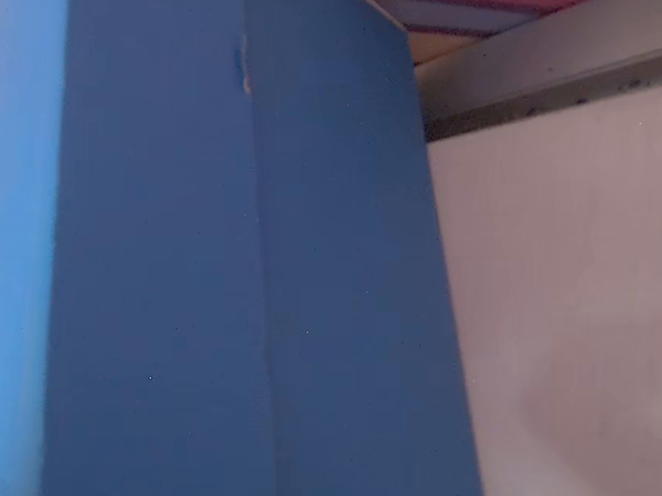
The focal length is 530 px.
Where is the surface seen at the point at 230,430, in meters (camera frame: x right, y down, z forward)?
(-0.017, 0.028, 0.084)

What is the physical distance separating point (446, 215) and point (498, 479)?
74mm

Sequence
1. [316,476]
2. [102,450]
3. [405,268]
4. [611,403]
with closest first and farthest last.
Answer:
[102,450] < [316,476] < [611,403] < [405,268]

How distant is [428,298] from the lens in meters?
0.161

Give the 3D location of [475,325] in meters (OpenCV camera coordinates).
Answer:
(0.039, 0.022, 0.163)

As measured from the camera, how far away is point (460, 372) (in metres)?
0.160

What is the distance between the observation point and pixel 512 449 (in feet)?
0.480

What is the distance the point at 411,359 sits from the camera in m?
0.145

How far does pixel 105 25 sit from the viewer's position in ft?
0.296

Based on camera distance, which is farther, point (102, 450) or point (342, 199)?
point (342, 199)

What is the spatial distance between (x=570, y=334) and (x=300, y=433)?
7.7 centimetres

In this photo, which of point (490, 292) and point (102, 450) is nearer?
point (102, 450)

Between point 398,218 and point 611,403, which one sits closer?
point 611,403

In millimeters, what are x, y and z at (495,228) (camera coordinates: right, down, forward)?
(44, -4, 168)

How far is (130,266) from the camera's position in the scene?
79 millimetres

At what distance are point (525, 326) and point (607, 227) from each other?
2.8 centimetres

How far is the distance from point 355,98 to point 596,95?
2.36 inches

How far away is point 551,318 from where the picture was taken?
0.150 metres

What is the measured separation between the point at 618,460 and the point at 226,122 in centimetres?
11.1

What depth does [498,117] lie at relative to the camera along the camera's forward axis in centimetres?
18.0

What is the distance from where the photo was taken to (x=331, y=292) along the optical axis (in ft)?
0.416

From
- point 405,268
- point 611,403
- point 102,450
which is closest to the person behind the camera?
point 102,450

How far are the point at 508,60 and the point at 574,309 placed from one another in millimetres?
75
